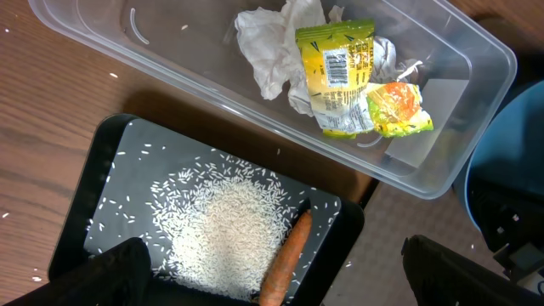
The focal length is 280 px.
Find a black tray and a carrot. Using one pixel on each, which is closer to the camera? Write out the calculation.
Black tray: pixel (103, 161), depth ≈ 26.3 cm
Carrot: pixel (285, 263), depth ≈ 31.0 cm
Compare the depths: 26.3 < 31.0
Closer: black tray
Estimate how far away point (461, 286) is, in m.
0.067
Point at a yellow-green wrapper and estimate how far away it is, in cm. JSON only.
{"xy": [336, 71], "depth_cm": 21.7}
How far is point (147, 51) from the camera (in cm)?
25.3
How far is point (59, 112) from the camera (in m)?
0.255
